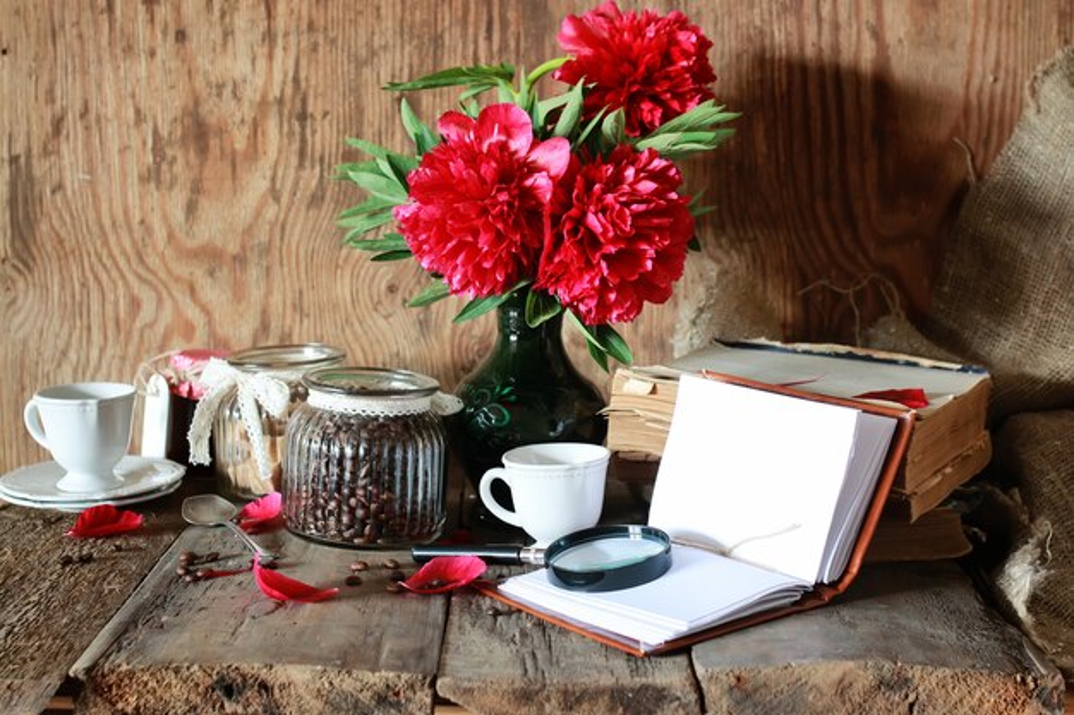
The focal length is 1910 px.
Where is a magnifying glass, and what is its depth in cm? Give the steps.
Location: (582, 556)
Edge pixels: (410, 552), (668, 559)
Apparent size = sqrt((668 - 410)^2 + (559 - 552)^2) = 258 px
True size ≈ 14.9 cm
Distance from the camera = focal length * true size / apparent size = 1910 * 14.9 / 258 = 110.3 cm
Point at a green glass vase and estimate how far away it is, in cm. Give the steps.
Location: (522, 402)
Edge pixels: (476, 523), (556, 316)
Apparent size = sqrt((556 - 476)^2 + (523 - 316)^2) = 222 px
True size ≈ 14.5 cm
Distance from the camera = focal length * true size / apparent size = 1910 * 14.5 / 222 = 124.8 cm
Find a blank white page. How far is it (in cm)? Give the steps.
Location: (754, 474)
Edge pixels: (668, 434), (836, 510)
Apparent size = sqrt((836 - 668)^2 + (510 - 434)^2) = 184 px
True size ≈ 10.9 cm
Distance from the camera = focal length * true size / apparent size = 1910 * 10.9 / 184 = 113.1 cm
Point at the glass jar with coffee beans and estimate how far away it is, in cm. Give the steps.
Location: (366, 458)
Edge pixels: (350, 546), (383, 369)
Apparent size = sqrt((383 - 350)^2 + (546 - 369)^2) = 180 px
True size ≈ 11.1 cm
Distance from the camera = focal length * true size / apparent size = 1910 * 11.1 / 180 = 117.8 cm
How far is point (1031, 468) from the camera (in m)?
1.257
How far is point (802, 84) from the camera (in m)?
1.384
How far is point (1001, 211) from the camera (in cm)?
136.0
